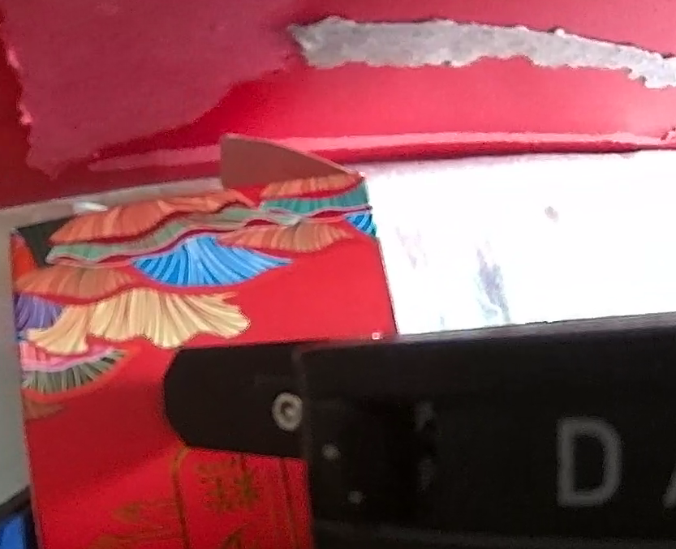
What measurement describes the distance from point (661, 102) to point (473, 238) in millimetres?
75

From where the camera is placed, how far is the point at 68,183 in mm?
147

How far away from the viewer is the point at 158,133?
0.136m

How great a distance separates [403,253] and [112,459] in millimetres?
95

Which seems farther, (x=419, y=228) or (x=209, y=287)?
(x=419, y=228)

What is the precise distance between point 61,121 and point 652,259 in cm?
17.8

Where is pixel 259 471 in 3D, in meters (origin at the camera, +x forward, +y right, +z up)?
(0.111, -0.015, -0.038)

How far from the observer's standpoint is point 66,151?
0.133 metres

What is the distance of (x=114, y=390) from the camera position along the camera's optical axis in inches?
4.24

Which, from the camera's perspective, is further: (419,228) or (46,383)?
(419,228)

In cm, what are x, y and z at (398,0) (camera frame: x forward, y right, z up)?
(10.9, 1.3, 5.4)

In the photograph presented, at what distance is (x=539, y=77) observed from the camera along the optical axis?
14.1 centimetres

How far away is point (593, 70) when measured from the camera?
141 mm

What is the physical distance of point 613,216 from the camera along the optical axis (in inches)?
7.17

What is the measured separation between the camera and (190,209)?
0.117 m

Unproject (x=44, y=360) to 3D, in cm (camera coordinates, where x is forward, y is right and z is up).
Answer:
(10.6, -5.7, -1.6)

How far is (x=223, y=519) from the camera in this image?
0.108 m

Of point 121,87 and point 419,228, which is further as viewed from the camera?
point 419,228

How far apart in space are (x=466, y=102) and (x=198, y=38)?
7.1cm

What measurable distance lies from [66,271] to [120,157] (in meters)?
0.042

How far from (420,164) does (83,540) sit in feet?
0.440
